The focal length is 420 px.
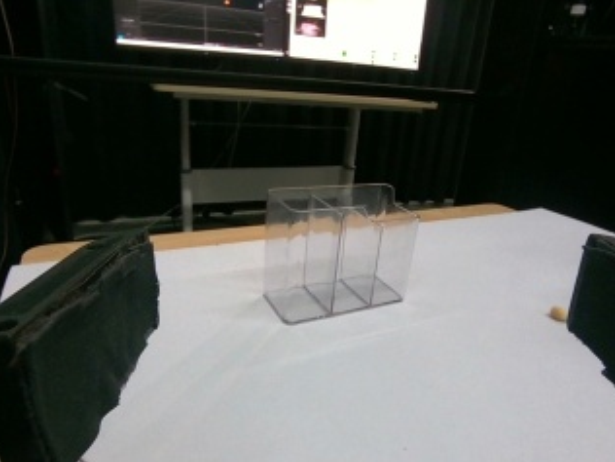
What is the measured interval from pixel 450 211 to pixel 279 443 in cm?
61.6

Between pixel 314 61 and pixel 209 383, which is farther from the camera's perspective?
pixel 314 61

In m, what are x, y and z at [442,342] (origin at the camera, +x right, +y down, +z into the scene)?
(0.113, 0.093, 0.348)

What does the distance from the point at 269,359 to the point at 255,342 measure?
0.024 metres

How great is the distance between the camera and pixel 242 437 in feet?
0.808

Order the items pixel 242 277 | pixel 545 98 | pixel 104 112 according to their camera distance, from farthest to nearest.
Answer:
pixel 104 112 → pixel 545 98 → pixel 242 277

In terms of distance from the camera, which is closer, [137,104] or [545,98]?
[545,98]

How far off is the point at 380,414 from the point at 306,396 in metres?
0.050

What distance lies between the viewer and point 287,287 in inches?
13.71

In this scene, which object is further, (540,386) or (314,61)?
(314,61)

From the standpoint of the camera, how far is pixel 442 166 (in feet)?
9.250

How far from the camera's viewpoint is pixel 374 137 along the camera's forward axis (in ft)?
8.286

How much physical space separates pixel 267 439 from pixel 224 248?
0.924 feet

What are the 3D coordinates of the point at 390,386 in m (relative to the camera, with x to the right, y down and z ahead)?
(0.058, 0.109, 0.294)

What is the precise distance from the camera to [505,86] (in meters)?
1.511

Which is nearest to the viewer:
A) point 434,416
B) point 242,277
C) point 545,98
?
point 434,416

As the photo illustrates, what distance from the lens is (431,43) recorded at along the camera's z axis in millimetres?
2386

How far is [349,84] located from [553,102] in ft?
2.537

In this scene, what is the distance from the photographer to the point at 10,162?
128.1cm

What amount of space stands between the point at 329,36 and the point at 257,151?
683 millimetres

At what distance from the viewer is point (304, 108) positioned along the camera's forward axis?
2.150 meters

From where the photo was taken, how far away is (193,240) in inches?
21.90

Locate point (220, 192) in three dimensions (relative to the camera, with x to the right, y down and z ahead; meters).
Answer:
(-0.375, -0.169, 1.852)
